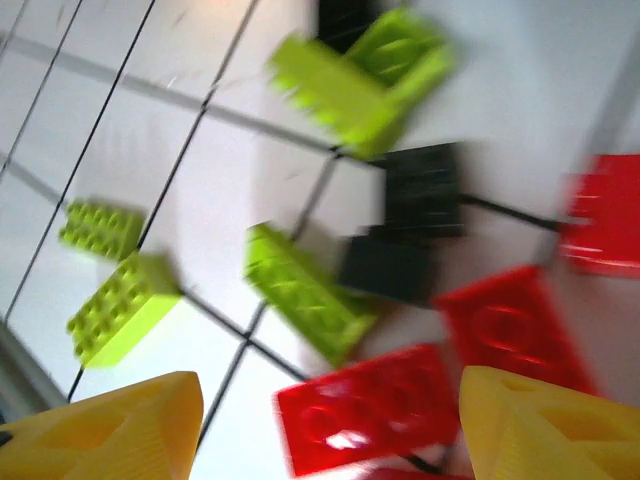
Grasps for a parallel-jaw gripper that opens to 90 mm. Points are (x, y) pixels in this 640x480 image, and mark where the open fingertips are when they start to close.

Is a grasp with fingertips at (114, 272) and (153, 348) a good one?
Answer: Yes

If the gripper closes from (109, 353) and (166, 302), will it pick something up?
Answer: No

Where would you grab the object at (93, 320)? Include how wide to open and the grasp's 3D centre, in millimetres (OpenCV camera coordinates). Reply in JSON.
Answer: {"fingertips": [[116, 259], [158, 358]], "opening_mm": 71, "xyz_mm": [-105, 35, 224]}

